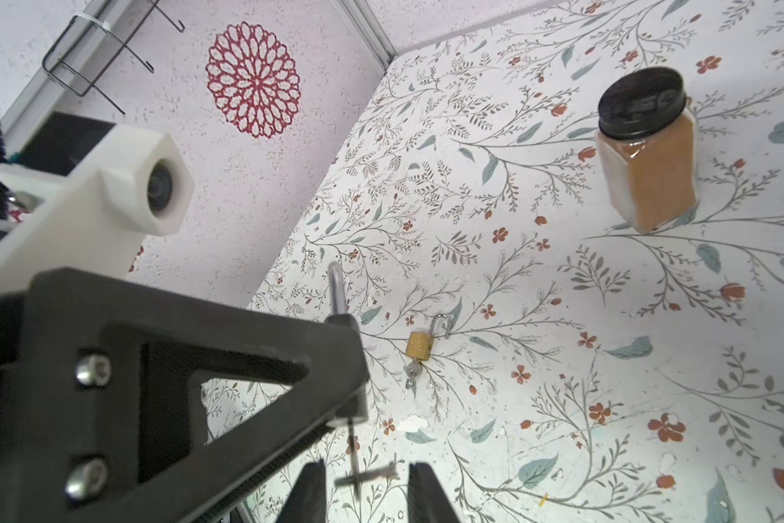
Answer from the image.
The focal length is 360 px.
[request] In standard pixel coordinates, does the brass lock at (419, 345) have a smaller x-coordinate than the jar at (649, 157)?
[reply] yes
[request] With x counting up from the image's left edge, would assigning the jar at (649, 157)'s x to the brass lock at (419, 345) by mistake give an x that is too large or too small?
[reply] too large
